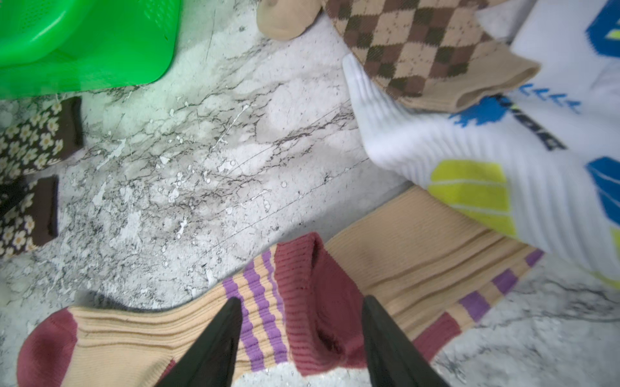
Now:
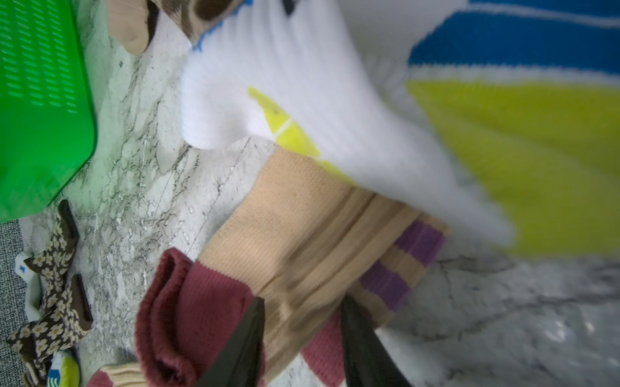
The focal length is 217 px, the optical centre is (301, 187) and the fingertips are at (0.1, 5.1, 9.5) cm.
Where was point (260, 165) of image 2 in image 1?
[377, 178]
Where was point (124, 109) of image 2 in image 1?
[227, 66]
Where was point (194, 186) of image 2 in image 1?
[297, 167]
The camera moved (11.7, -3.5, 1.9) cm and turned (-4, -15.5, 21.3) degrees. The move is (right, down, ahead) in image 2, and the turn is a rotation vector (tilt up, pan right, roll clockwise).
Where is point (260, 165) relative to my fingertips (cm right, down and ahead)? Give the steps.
Same point in image 1: (377, 178)
Lens distortion: small
Corrected for the turn = (377, 178) rotated by (4, 15.5, -21.3) degrees = (438, 117)
Disparity in x = 438 - 260 = 178 px
Pixels from centre = 438 - 301 = 137 px
Depth = (focal length × move right - pixels from centre × move ahead) / disparity = (217 × 11.7 - 137 × 1.9) / 178 = (2538.9 - 260.3) / 178 = 2278.6 / 178 = 12.8 cm
Right of the camera = (x - centre x) × depth / focal length = (260 - 301) × 12.8 / 217 = -2.4 cm
Down from the camera = (y - centre y) × depth / focal length = (165 - 187) × 12.8 / 217 = -1.3 cm
From the fingertips = (right, down, depth) - fingertips = (-2.4, -1.3, 12.8) - (0.1, 5.1, 9.5) = (-2.5, -6.4, 3.3) cm
Between the fingers? no
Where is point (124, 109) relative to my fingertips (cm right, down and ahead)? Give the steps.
Same point in image 1: (227, 66)
Lens distortion: small
Corrected for the turn = (227, 66) rotated by (4, 15.5, -21.3) degrees = (246, 80)
Disparity in x = 246 - 124 = 122 px
Pixels from centre = 246 - 301 = -55 px
Depth = (focal length × move right - pixels from centre × move ahead) / disparity = (217 × 11.7 - (-55) × 1.9) / 122 = (2538.9 - (-104.5)) / 122 = 2643.4 / 122 = 21.7 cm
Right of the camera ≈ -17.8 cm
Down from the camera ≈ -7.3 cm
From the fingertips = (right, down, depth) - fingertips = (-17.8, -7.3, 21.7) - (0.1, 5.1, 9.5) = (-17.9, -12.4, 12.2) cm
Between the fingers? no
